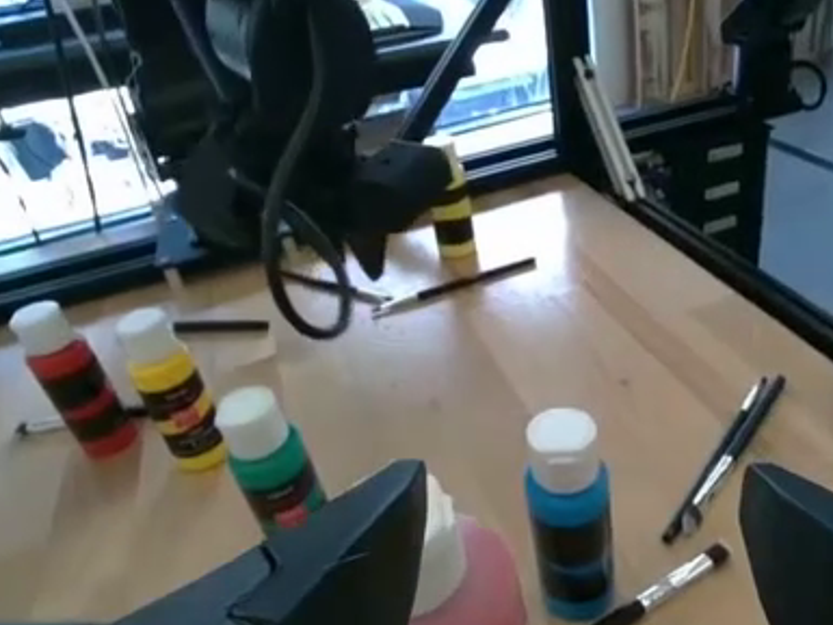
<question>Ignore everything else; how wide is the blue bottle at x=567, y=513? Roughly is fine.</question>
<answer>3 centimetres.</answer>
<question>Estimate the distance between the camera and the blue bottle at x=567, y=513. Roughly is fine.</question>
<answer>27 centimetres.</answer>
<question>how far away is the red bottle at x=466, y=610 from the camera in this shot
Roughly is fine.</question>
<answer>16 centimetres.</answer>
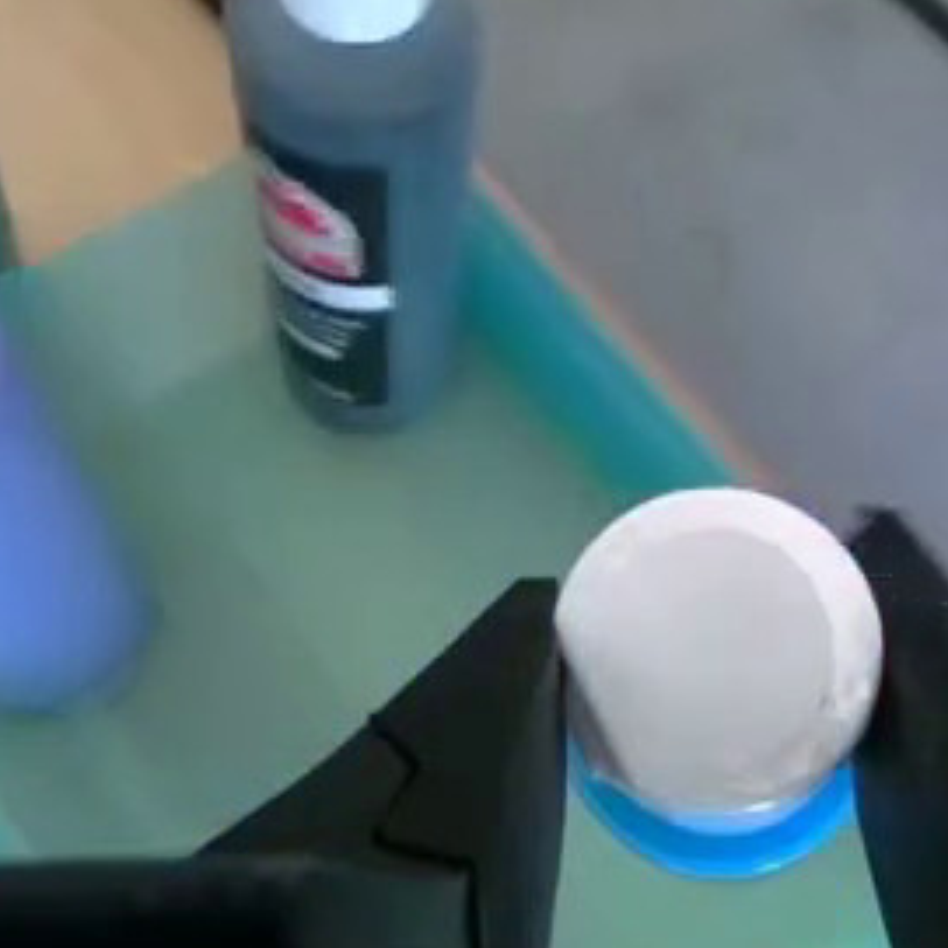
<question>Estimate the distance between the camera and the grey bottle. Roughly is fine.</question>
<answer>23 centimetres.</answer>
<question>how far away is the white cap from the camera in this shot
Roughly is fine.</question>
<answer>9 centimetres.</answer>
